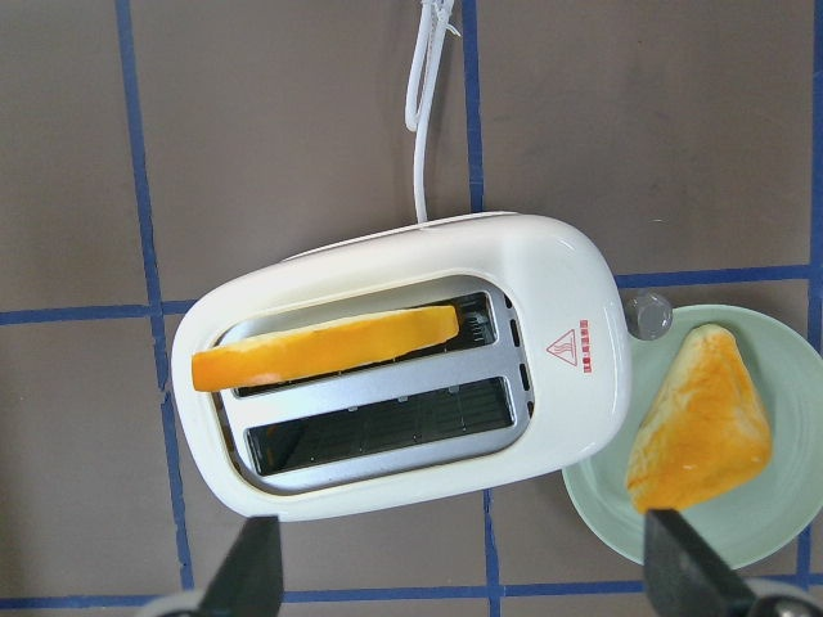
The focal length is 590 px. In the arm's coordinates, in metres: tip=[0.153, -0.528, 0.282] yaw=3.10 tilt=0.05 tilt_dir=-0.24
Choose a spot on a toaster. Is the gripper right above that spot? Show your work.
Toaster: pixel (504, 404)
Spot straight below the gripper: (453, 388)
Error right in the image: about 0.025 m
Error up in the image: about -0.003 m
Image right, in the arm's axes = (cos(yaw), sin(yaw)) = (cos(3.10), sin(3.10)) = (-0.999, 0.042)
Image up, in the arm's axes = (-sin(yaw), cos(yaw)) = (-0.042, -0.999)
Move = error right * image right + error up * image up = 0.025 * (-0.999, 0.042) + (-0.003) * (-0.042, -0.999) = (-0.025, 0.004) m
Goal = tip + move = (0.153, -0.528) + (-0.025, 0.004) = (0.128, -0.524) m
Length of the move = sqrt((-0.025)^2 + 0.004^2) = 0.025 m
Lined up (within 0.02 m)? 0.025 >= 0.02, so no
